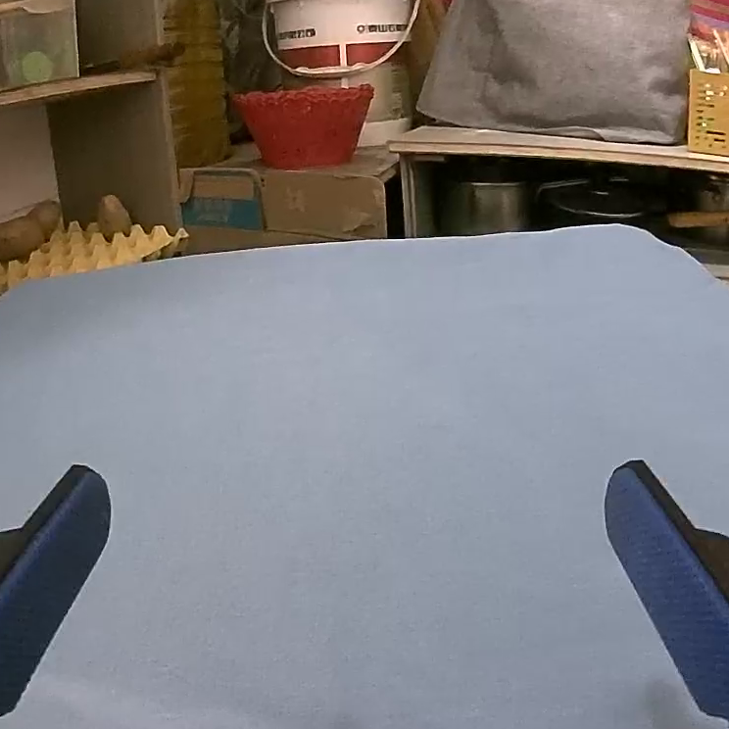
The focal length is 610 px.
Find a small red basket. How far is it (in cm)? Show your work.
Location: (313, 126)
Edges: (250, 132), (362, 122)
Size in pixels = √((362 − 250)² + (132 − 122)²) = 112 px
Real size ≈ 18.2 cm
Distance from the camera = focal length × real size ÷ size in pixels = 610 × 18.2 ÷ 112 = 99.1 cm
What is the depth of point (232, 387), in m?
0.389
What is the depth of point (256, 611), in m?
0.219
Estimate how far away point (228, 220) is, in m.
0.949
